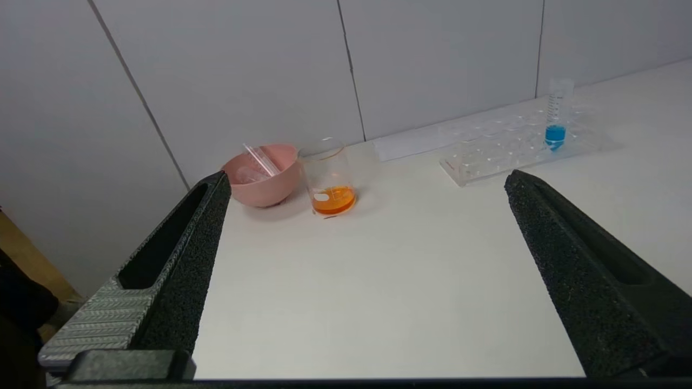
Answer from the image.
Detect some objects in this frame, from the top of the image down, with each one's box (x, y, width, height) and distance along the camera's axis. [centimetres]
plastic centrifuge tube: [545, 78, 29, 73], 52.5 cm
glass beaker: [298, 137, 58, 79], 54.2 cm
pink bowl: [222, 144, 79, 63], 58.1 cm

